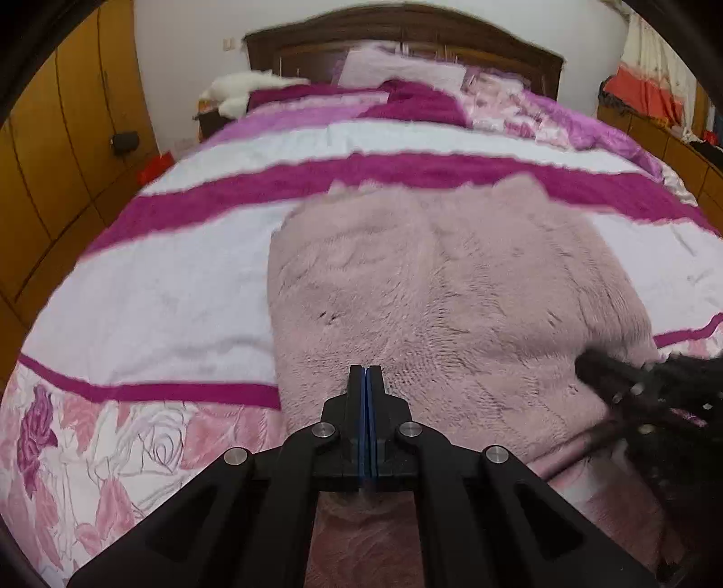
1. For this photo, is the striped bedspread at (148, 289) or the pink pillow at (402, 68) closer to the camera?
the striped bedspread
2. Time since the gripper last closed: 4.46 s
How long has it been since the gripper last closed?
It has been 4.46 s since the gripper last closed.
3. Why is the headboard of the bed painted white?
The headboard isn't white; it's dark brown wood.
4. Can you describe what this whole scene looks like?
A bedroom is seen from behind a black gripper, with a large bed filling most of the view. A fuzzy, pale pink cloth lies on a white, magenta and floral bedspread, with pillows and a dark wooden headboard at the far end. Wooden cabinets stand on both sides of the room.
